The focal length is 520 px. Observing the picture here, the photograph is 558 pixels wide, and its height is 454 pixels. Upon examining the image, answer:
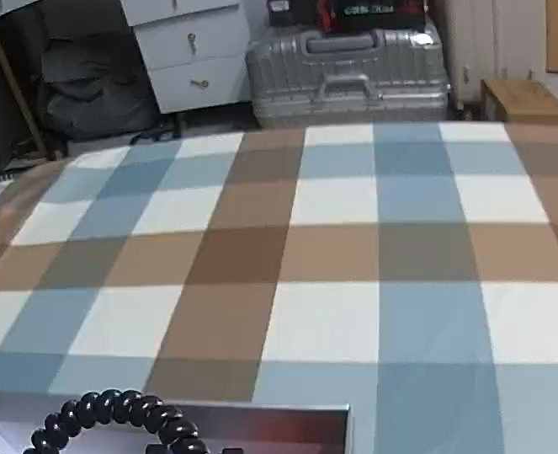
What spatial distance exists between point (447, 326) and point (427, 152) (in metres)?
0.203

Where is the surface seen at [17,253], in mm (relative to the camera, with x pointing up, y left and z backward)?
(-18, 228, -416)

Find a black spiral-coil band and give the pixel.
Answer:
(114, 417)

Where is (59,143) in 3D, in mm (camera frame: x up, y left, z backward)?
(331, 789, -1778)

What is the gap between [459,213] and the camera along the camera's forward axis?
362 millimetres

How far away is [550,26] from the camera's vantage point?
5.375ft

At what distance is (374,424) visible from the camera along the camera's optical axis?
0.234m

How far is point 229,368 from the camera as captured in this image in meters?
0.276

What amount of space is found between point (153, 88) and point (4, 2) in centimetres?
58.1

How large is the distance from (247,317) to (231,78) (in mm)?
1291

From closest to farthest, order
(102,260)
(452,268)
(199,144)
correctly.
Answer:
(452,268), (102,260), (199,144)

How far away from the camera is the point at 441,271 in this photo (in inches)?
12.44

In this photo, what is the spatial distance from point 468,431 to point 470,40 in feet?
4.154

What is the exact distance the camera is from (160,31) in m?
1.424

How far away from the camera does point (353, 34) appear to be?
1143 millimetres

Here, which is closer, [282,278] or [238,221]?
[282,278]

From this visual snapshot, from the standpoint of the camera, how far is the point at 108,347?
0.994ft

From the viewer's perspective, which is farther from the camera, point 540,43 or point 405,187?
point 540,43
